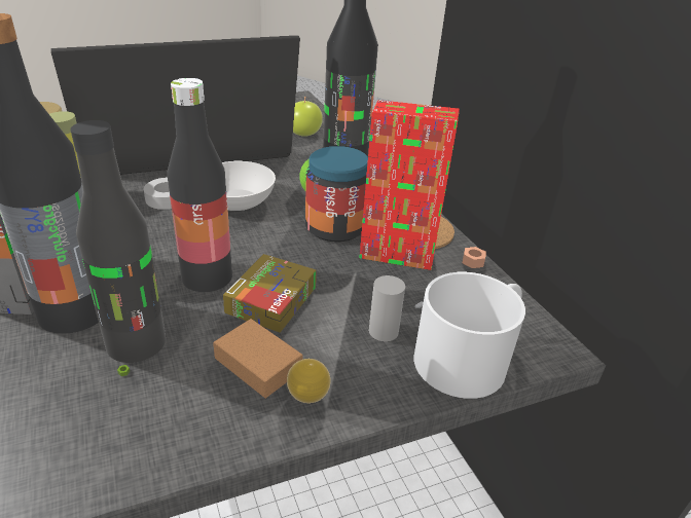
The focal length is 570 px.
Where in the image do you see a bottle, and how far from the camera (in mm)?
[197, 194], 568 mm

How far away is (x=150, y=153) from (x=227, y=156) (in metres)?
0.120

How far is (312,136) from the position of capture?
101.9cm

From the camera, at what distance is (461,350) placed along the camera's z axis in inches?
19.86

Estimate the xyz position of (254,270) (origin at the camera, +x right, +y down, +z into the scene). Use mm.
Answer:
(-103, 13, 633)

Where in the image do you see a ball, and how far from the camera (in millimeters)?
(308, 380), 494 millimeters

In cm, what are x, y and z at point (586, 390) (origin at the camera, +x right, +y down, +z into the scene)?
(44.4, 24.3, 108.0)

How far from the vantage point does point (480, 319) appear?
58.5cm

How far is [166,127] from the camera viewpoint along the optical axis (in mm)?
826

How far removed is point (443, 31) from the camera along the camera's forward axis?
1.279 meters

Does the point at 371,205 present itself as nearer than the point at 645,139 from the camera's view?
Yes

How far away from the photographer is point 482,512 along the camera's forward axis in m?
1.434

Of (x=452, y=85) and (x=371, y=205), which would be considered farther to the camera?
(x=452, y=85)

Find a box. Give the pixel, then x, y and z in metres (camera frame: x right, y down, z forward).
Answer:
(406,182), at (0.068, -0.086, 0.640)

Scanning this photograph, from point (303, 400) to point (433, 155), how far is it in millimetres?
294

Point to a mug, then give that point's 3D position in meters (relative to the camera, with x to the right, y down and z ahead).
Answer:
(462, 349), at (0.102, 0.080, 0.503)

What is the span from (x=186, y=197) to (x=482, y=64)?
32.39 inches

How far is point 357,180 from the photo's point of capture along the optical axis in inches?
27.42

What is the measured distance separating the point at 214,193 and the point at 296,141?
0.446 metres

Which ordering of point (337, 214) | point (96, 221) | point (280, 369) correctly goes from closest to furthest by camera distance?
point (96, 221) → point (280, 369) → point (337, 214)

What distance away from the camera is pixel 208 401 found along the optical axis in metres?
0.511
